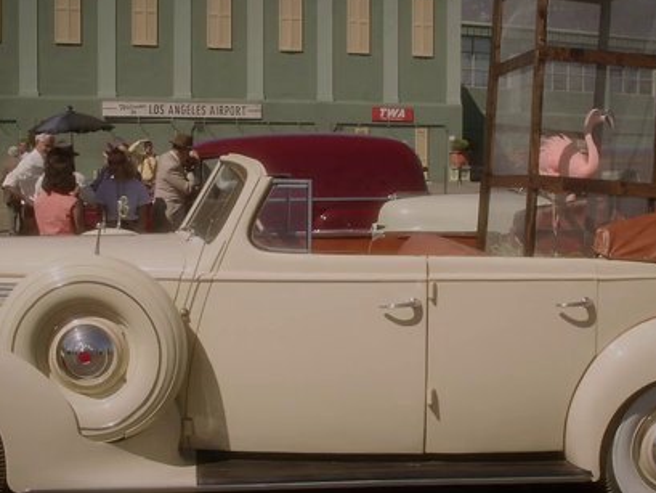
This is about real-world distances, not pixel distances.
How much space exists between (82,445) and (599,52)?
2.97 meters

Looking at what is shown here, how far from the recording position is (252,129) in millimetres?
42746

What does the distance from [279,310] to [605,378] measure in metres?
1.38

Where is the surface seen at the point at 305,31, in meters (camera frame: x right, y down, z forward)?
(-0.90, -8.64, 42.51)

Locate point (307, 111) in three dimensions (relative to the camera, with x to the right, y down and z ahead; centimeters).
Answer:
(-85, -551, 4321)

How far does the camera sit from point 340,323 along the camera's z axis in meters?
4.34

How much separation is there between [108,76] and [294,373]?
38.1 metres

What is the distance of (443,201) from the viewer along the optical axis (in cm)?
765

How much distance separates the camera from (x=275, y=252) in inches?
173

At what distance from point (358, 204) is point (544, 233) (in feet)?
18.4

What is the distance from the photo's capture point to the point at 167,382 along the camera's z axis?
4117 millimetres

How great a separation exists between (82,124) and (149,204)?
285 inches

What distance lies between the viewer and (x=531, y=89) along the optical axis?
503 cm

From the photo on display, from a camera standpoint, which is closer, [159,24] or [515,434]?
[515,434]

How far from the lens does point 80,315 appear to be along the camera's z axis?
4.20 meters

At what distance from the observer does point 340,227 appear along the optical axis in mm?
10199

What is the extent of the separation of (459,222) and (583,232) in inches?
94.1

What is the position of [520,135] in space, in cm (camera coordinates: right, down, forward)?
(95, -55, 522)

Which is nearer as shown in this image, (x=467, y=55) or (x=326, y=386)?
(x=326, y=386)

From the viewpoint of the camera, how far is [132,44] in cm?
4088

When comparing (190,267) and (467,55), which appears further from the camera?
(467,55)
